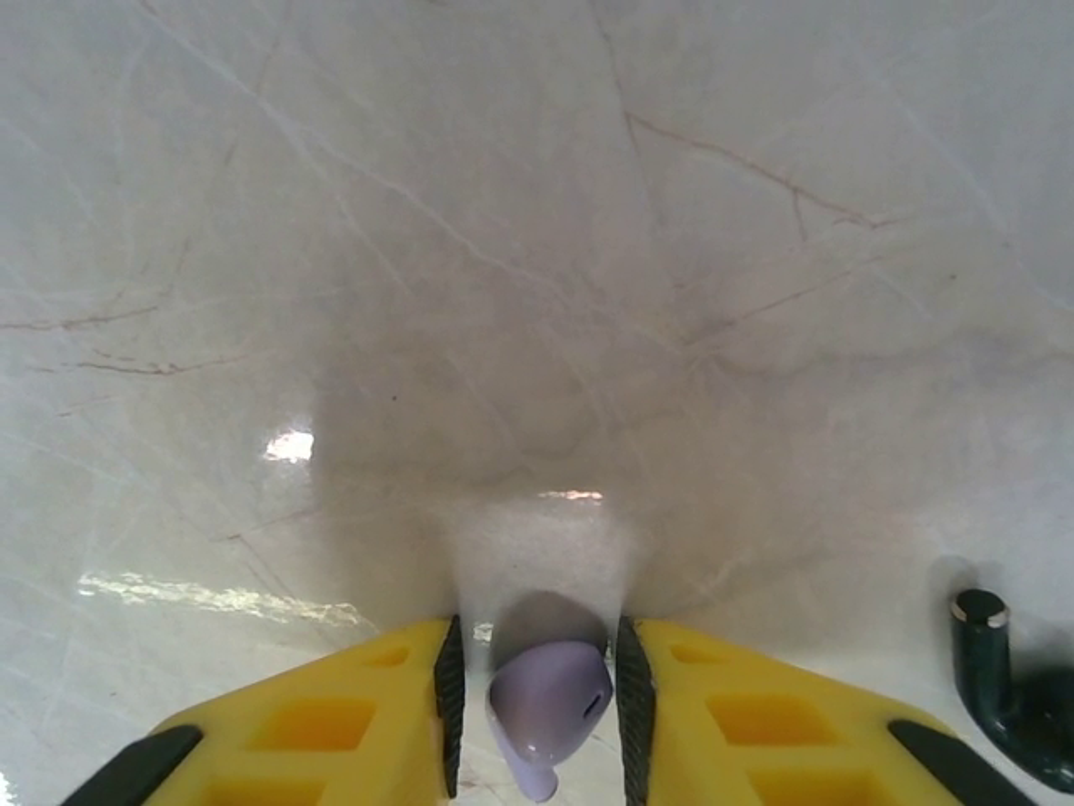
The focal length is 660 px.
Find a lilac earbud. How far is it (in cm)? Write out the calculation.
Position in the image: (549, 696)
Opposite edges: (492, 680), (586, 737)
Apparent span = √((586 − 492)² + (737 − 680)²) = 110 px
Physical span ≈ 1.5 cm
Distance = focal length × physical span / apparent span = 660 × 1.5 / 110 = 9.0 cm
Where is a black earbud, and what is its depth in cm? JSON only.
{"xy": [1027, 714], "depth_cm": 8.9}
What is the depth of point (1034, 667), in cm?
9.1
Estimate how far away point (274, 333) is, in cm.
7.0
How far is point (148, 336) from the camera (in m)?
0.070
